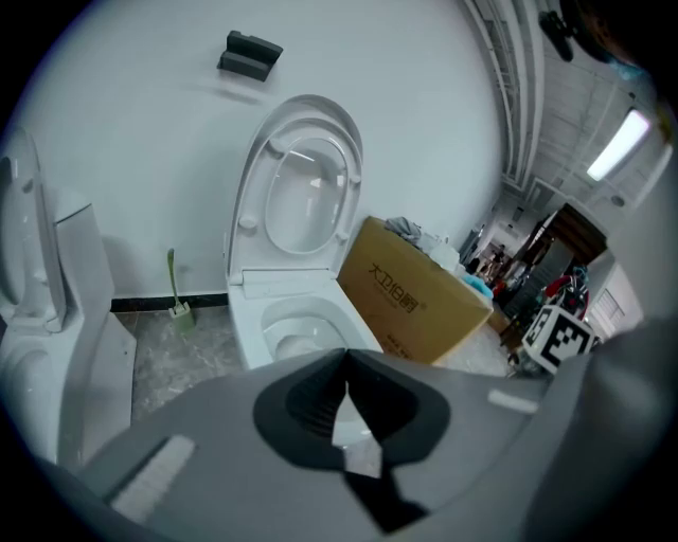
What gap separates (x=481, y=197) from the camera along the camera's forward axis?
6.435ft

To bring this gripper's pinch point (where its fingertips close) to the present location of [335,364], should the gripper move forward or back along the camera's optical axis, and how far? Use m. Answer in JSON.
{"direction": "back", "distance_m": 0.019}

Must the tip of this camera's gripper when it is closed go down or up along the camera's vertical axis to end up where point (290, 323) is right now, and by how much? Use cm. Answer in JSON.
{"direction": "down", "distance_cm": 14.0}

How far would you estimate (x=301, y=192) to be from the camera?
45.1 cm

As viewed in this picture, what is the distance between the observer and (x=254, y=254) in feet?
1.34

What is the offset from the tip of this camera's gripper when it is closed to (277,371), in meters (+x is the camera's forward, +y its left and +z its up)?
(-0.042, 0.040, 0.004)

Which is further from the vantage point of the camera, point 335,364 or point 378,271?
point 378,271

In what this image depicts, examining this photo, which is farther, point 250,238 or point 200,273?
point 200,273

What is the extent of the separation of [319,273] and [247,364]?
1.219 ft

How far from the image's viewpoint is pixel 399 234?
80.4cm

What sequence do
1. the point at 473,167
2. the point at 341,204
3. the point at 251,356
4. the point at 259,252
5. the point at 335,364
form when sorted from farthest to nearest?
the point at 473,167
the point at 341,204
the point at 259,252
the point at 251,356
the point at 335,364

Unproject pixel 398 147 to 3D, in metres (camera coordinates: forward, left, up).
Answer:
(0.748, -0.320, 0.696)

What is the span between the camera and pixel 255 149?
282mm

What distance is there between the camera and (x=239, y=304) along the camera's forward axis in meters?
0.37

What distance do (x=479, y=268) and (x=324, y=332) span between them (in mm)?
4738

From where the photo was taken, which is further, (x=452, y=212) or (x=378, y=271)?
(x=452, y=212)

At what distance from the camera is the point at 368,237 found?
36.81 inches

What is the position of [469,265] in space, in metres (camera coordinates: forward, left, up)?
(3.486, -3.278, 0.134)

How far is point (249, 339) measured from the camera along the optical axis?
312mm

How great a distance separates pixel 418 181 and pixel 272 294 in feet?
3.88

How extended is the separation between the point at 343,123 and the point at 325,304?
593 millimetres

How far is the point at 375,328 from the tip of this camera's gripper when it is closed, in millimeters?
860

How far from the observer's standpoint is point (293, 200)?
449mm

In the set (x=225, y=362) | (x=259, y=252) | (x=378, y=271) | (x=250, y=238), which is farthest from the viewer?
(x=378, y=271)

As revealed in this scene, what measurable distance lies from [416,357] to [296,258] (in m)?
0.74

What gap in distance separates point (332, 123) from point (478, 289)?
0.94m

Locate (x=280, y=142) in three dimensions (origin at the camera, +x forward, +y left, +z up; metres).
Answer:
(0.291, 0.140, 0.290)
